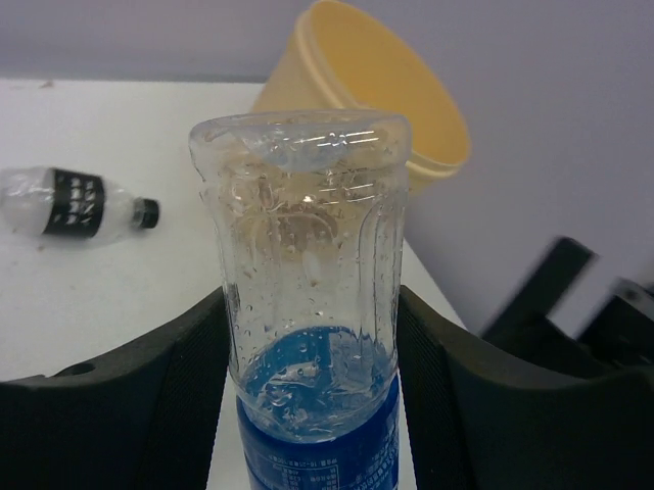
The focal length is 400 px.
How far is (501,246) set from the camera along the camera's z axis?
69.0cm

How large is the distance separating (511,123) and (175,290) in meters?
0.550

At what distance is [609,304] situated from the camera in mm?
220

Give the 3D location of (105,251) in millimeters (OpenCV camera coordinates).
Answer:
(-232, 4, 402)

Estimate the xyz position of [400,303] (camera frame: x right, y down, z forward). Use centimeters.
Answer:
(2.1, 1.8, 12.8)

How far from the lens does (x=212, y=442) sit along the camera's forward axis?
0.392 feet

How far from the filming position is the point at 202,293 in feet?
1.457

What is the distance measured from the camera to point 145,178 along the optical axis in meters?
0.473

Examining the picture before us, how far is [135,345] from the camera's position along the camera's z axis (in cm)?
9.3

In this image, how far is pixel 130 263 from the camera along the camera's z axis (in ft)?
1.348

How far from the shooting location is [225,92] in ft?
2.104

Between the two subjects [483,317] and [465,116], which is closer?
[465,116]

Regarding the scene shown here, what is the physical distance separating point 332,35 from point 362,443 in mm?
468

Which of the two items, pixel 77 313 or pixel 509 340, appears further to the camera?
pixel 77 313

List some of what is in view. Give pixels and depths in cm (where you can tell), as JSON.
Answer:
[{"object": "bin", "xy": [368, 92], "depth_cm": 53.9}, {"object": "blue-label bottle", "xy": [312, 306]}]

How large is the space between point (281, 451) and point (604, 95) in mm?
636

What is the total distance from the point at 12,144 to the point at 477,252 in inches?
26.67

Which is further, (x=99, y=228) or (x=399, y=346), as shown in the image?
(x=99, y=228)
